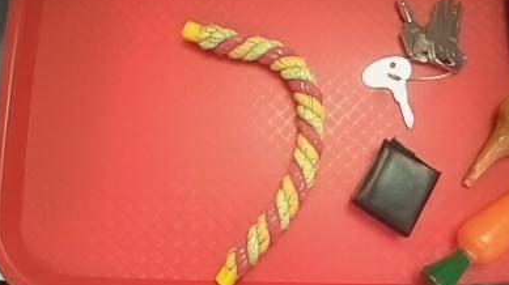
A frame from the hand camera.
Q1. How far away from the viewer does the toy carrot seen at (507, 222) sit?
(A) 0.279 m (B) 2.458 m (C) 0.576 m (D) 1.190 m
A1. (A) 0.279 m

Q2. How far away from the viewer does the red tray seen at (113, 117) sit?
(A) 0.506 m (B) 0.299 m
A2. (B) 0.299 m

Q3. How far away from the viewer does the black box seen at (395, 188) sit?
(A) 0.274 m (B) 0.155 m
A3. (A) 0.274 m

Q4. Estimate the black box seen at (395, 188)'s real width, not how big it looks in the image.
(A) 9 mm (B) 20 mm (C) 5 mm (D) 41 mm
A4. (D) 41 mm

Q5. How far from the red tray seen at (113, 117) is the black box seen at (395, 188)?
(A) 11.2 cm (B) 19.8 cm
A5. (B) 19.8 cm

